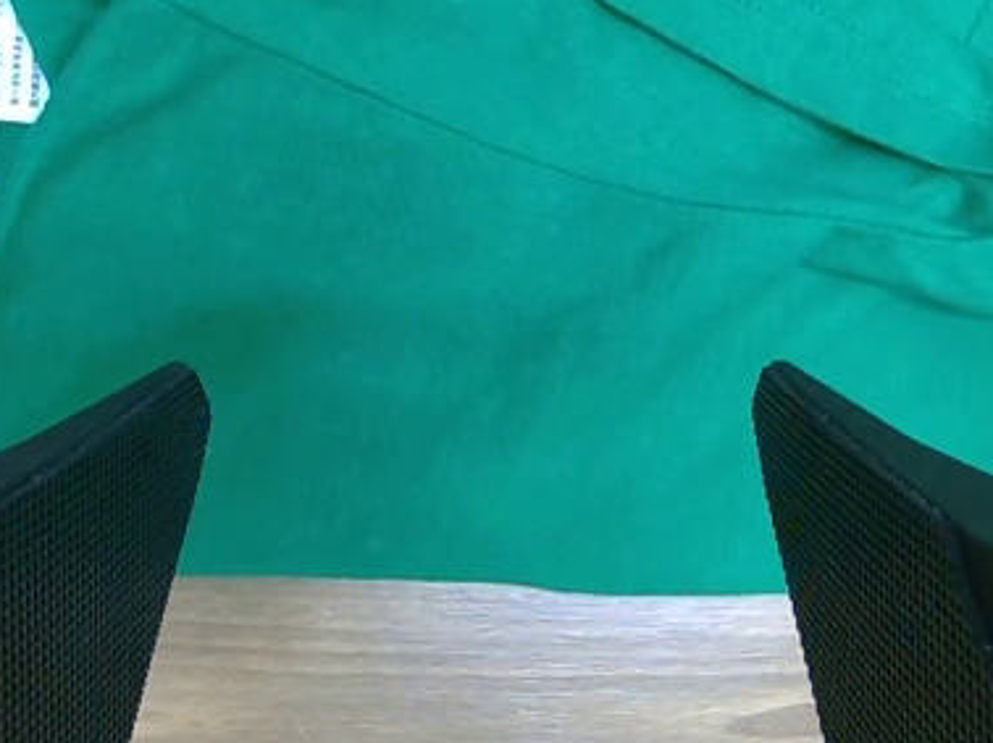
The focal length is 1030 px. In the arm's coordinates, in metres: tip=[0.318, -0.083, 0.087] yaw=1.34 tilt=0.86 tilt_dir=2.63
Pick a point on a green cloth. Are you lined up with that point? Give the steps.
Green cloth: pixel (566, 22)
Spot straight below the gripper: (379, 312)
Gap right in the image ≈ 0.042 m
Gap up in the image ≈ 0.062 m
Image right, in the arm's axes = (cos(yaw), sin(yaw)) = (cos(1.34), sin(1.34)) = (0.229, 0.973)
Image up, in the arm's axes = (-sin(yaw), cos(yaw)) = (-0.973, 0.229)
Move = gap right × image right + gap up × image up = 0.042 × (0.229, 0.973) + 0.062 × (-0.973, 0.229) = (-0.051, 0.055) m
Target = tip + move = (0.318, -0.083) + (-0.051, 0.055) = (0.267, -0.028) m
Distance to move = √((-0.051)² + 0.055²) = 0.075 m
Lined up (within 0.02 m)? 0.075 ≥ 0.02, so no
